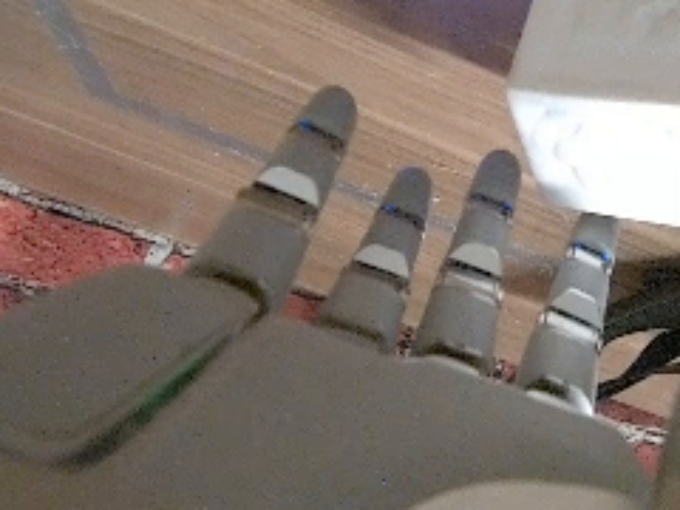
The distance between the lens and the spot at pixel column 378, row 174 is 0.340 m.
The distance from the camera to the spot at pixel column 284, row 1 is 0.245 m.
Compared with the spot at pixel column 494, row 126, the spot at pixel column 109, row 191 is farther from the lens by 0.310 m.
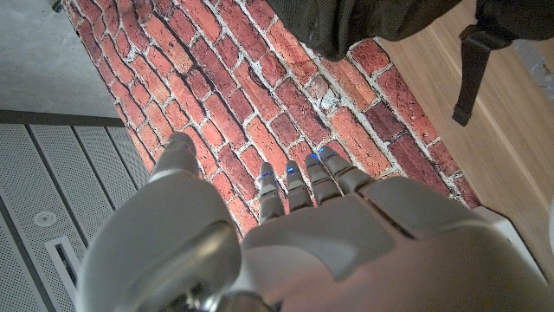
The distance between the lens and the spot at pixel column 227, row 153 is 0.629 m.
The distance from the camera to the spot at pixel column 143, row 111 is 0.701 m.
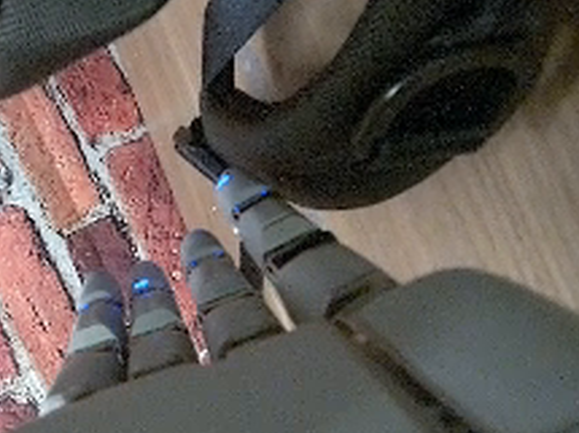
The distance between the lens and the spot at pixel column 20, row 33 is 0.111 m.
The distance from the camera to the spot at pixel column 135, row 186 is 0.552 m.
